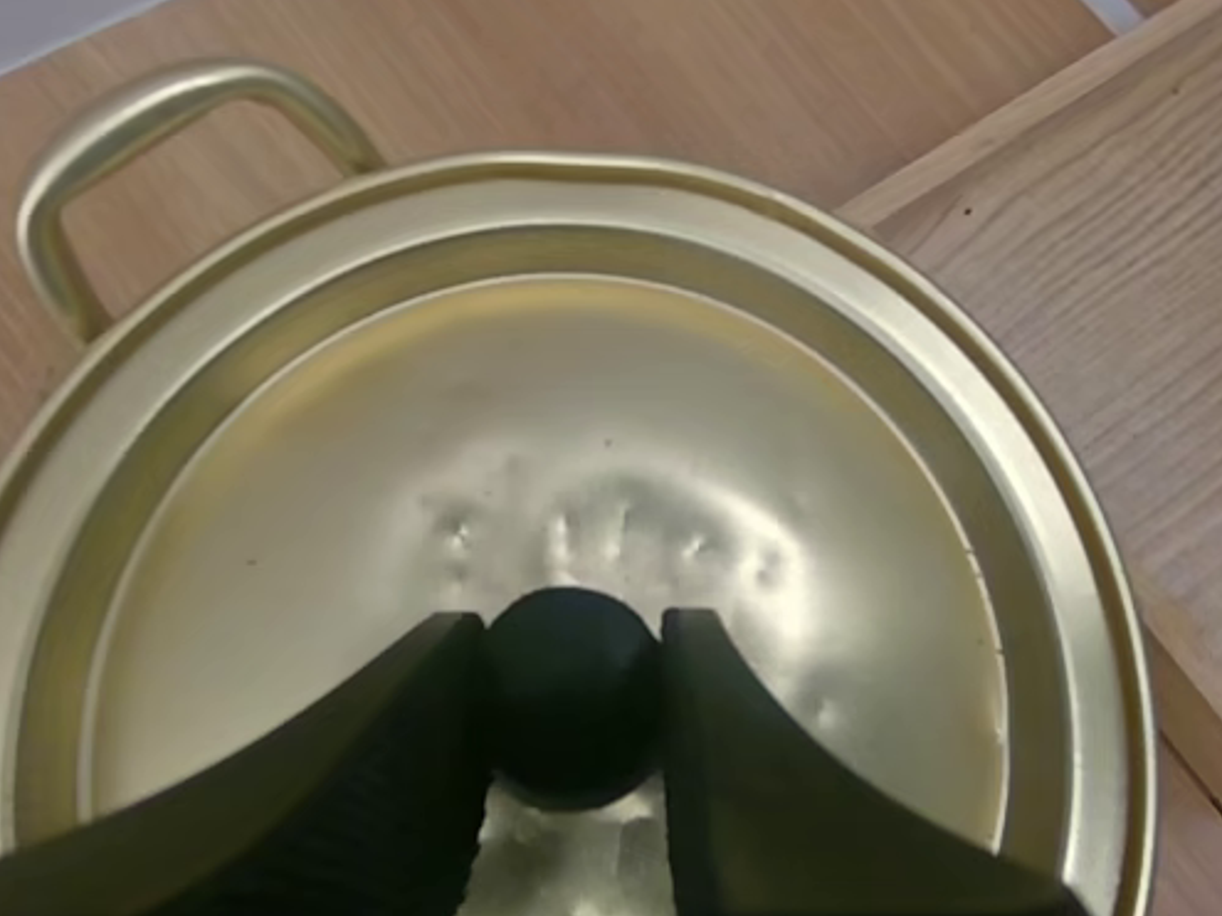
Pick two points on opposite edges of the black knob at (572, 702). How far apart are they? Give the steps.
Real span ≈ 2.6 cm
Edge pixels: (572, 588), (572, 808)
Span in the image = 808 − 588 = 220 px
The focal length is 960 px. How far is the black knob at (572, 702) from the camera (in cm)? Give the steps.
Depth = focal length × real span / span in the image = 960 × 2.6 / 220 = 11.3 cm
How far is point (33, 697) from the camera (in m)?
0.127
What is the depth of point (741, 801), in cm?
7.1
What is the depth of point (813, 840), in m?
0.064
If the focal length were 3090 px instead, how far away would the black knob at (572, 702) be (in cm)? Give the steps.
Depth = focal length × real span / span in the image = 3090 × 2.6 / 220 = 36.5 cm
